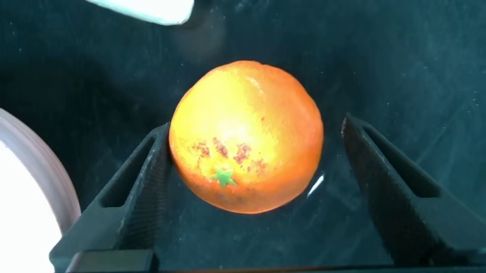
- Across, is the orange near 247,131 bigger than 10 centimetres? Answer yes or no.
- No
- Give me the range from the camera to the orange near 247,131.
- 7.7 centimetres
